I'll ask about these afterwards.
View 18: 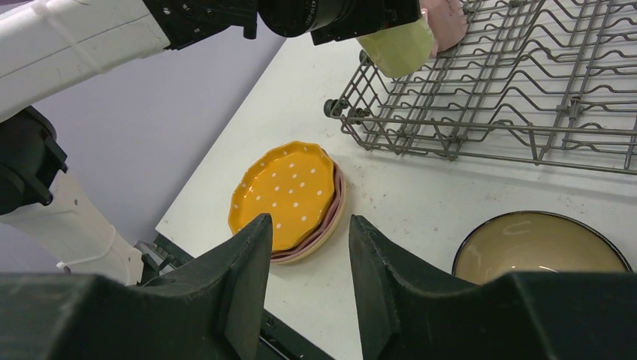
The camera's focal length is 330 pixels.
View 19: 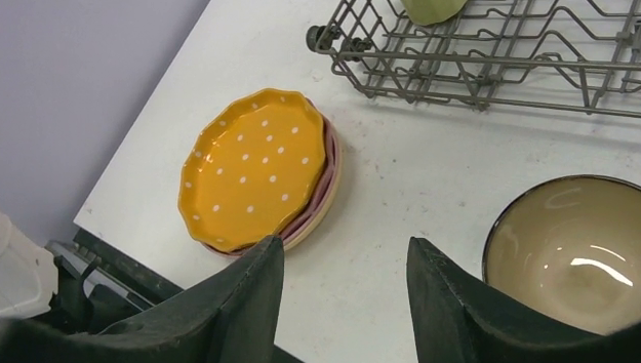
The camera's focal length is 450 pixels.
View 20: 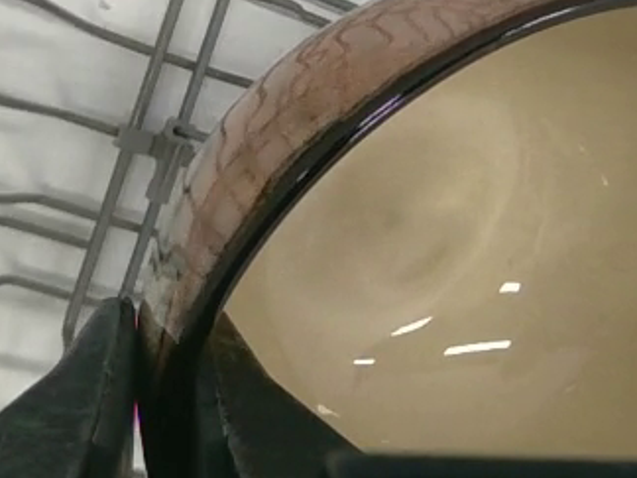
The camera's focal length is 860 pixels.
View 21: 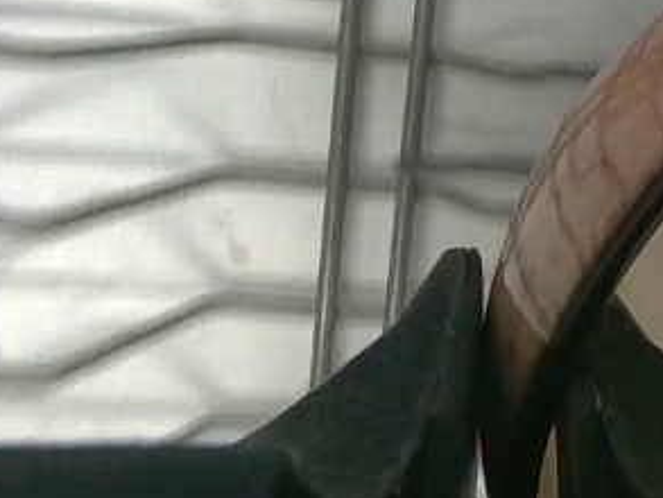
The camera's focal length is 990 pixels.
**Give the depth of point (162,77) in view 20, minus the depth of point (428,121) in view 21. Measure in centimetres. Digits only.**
7.3

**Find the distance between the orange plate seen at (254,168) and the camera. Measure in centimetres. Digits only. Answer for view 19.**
50.9

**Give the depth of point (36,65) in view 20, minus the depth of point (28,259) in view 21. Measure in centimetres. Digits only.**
3.9

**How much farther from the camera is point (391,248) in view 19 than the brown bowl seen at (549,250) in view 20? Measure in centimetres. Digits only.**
23.6

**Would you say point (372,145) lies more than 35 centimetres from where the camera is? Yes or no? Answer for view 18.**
yes

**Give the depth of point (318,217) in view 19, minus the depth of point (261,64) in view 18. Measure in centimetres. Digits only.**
-47.1

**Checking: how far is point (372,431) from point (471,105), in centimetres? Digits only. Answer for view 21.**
13.7

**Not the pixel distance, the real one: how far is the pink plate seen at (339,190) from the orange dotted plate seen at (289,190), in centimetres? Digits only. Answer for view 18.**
8.9

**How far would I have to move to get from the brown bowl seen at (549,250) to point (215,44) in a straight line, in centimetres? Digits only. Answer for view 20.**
14.4

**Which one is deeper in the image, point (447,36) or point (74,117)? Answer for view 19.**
point (74,117)

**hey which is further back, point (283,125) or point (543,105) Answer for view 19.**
point (283,125)

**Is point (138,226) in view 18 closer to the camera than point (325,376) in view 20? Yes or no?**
no

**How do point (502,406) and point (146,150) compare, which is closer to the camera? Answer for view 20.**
point (502,406)

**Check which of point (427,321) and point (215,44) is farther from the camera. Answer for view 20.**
point (215,44)

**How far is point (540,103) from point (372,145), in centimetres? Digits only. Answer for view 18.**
23.7

